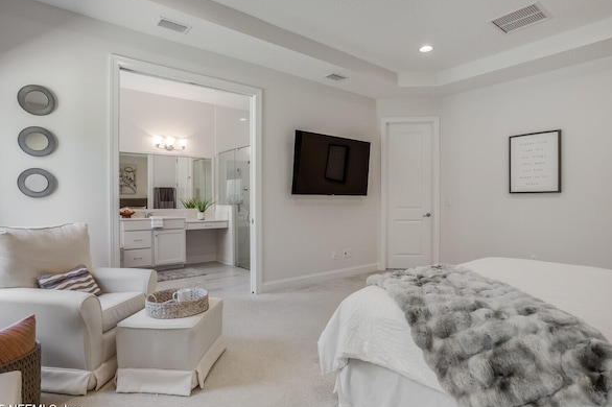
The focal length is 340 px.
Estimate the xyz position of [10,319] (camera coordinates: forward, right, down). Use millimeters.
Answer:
(1853, -1636, 645)

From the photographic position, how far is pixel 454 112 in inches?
191

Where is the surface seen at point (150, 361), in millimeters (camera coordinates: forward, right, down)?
(1897, -876, 893)

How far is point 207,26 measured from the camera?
2936 mm

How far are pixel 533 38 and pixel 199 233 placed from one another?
17.5 feet

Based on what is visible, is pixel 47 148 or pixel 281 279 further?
pixel 281 279

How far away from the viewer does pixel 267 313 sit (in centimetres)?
321

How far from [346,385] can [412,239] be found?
143 inches

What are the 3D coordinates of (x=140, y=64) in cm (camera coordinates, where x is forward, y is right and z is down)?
(304, -149, -125)

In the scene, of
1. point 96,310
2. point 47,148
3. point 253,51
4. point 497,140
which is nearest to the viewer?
point 96,310

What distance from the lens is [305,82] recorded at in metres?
4.28

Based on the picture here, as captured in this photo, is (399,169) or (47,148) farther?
(399,169)

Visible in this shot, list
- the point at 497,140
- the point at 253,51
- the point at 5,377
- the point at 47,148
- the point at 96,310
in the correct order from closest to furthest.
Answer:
the point at 5,377
the point at 96,310
the point at 47,148
the point at 253,51
the point at 497,140

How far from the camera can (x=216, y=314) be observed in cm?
232

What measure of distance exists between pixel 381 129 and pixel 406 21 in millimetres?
1938

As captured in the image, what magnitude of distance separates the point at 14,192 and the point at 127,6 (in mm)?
1661

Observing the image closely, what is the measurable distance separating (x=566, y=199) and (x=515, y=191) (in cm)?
51

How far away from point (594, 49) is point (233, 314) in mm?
4380

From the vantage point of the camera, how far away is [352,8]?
3032mm

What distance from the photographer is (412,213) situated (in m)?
5.06

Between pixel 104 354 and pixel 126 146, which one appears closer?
pixel 104 354

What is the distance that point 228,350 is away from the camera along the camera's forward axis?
2.43 m

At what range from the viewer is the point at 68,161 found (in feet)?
8.87
